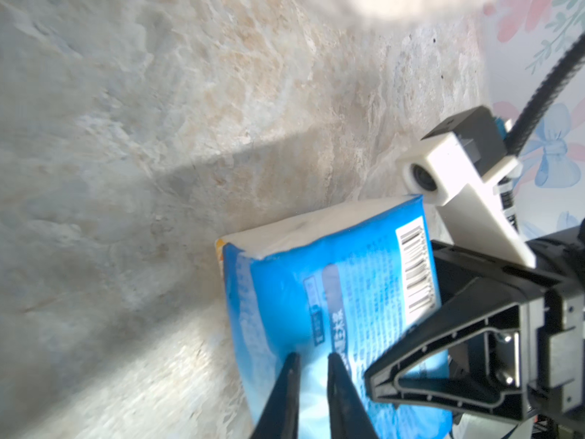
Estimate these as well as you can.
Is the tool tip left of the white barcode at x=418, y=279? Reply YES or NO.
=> YES.
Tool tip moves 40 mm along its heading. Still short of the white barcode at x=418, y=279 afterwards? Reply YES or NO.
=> NO.
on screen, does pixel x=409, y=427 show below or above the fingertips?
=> Below.
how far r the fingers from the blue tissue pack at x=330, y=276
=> Approximately 0.032 m.
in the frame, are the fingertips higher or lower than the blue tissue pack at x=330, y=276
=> Lower.
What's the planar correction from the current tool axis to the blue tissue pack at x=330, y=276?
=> 0.006 m right, then 0.030 m up.
